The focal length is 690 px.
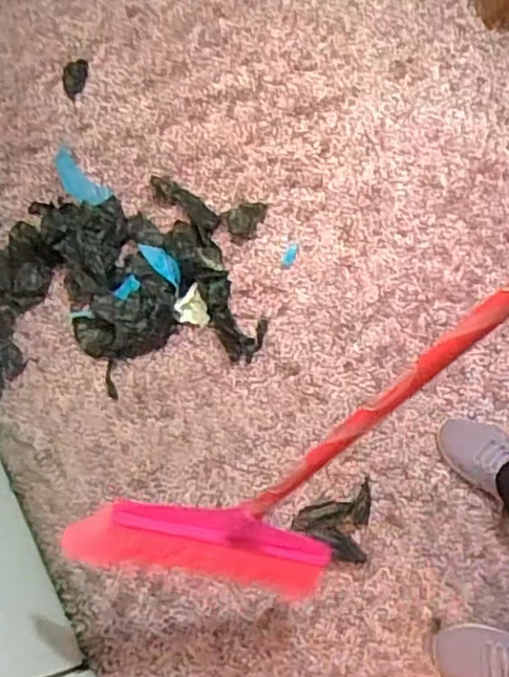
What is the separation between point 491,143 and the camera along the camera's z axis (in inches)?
50.68

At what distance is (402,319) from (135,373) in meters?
0.46

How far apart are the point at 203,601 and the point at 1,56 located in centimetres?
109.1

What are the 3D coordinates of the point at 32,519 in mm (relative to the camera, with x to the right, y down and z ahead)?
(-348, 285, 1091)

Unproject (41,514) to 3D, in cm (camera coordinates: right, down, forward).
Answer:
(-33.2, 27.6, 108.5)

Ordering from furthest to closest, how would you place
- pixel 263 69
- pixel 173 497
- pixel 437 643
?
pixel 263 69, pixel 173 497, pixel 437 643

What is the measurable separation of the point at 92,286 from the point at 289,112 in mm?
501

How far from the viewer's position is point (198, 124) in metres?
1.32

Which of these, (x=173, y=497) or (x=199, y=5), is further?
(x=199, y=5)

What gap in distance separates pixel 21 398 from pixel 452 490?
2.355ft

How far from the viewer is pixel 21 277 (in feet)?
3.97

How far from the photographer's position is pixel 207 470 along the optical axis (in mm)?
1102

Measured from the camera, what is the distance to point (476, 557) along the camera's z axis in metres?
1.03

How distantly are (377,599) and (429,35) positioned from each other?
107.2 centimetres

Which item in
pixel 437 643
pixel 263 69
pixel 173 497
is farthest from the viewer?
pixel 263 69

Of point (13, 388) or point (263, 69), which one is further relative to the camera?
point (263, 69)

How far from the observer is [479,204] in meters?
1.25

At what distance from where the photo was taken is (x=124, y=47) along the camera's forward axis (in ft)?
4.58

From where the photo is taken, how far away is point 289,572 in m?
0.82

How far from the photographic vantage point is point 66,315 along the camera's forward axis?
1.22m

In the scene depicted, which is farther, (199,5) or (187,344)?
(199,5)

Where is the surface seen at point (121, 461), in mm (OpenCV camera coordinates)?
(-213, 199, 1112)

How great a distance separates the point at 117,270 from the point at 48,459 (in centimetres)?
33.4
